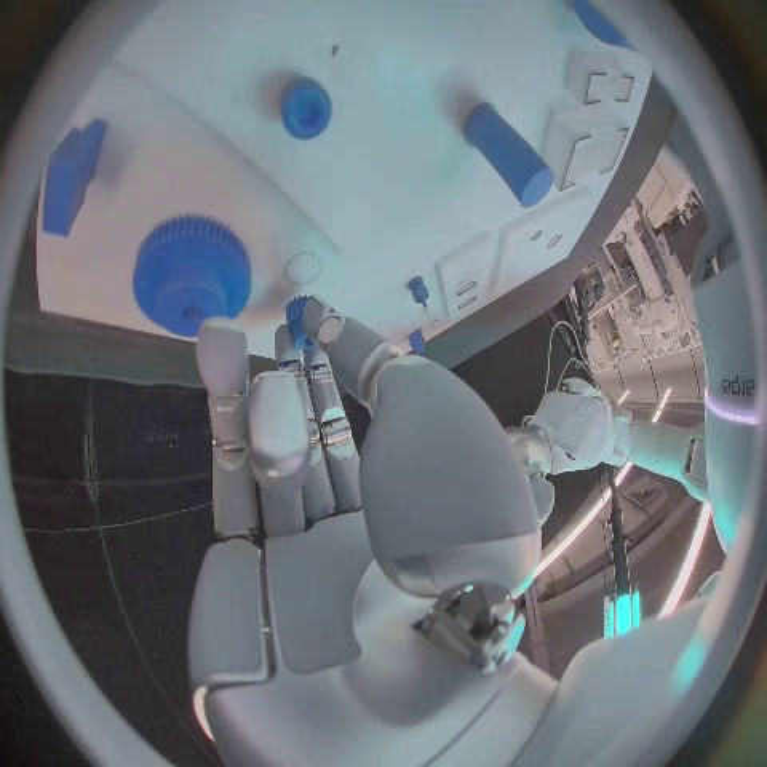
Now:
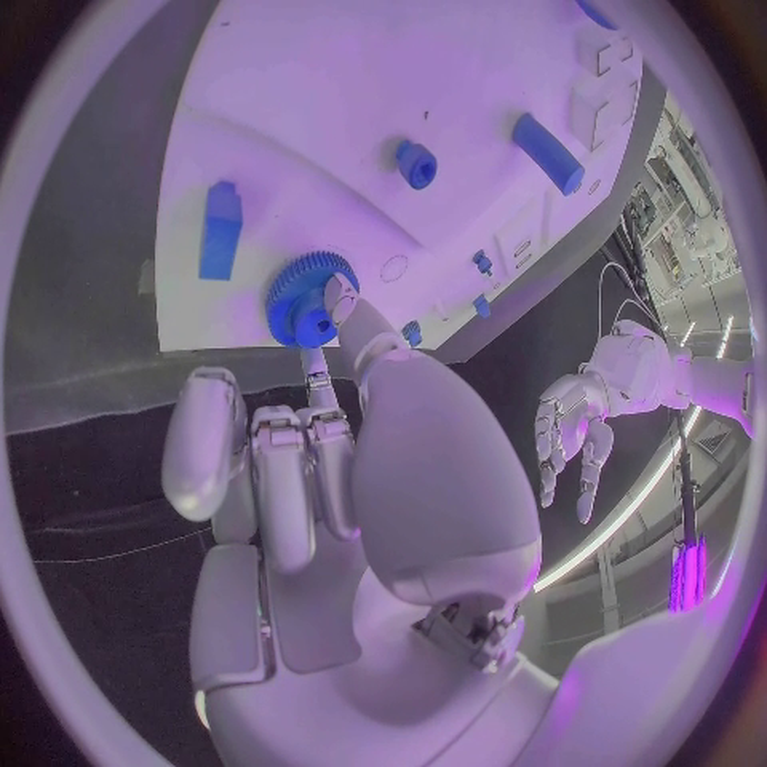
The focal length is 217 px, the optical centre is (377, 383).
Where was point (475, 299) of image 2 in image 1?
[411, 333]
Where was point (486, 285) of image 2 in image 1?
[423, 319]
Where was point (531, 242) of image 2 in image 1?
[477, 283]
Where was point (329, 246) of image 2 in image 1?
[215, 215]
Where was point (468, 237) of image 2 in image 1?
[402, 254]
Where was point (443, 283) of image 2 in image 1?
[369, 304]
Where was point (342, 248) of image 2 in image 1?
[231, 222]
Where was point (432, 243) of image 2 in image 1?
[346, 243]
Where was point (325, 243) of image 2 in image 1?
[208, 210]
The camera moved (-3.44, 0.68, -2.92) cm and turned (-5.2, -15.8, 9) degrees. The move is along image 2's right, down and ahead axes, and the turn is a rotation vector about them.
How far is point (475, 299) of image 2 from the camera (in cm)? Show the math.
Same point in image 1: (411, 333)
Lens distortion: too large to triangulate
Depth by eye: about 28.4 cm
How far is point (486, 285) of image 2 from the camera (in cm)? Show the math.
Same point in image 1: (423, 319)
Lens distortion: too large to triangulate
Depth by eye: about 25.8 cm
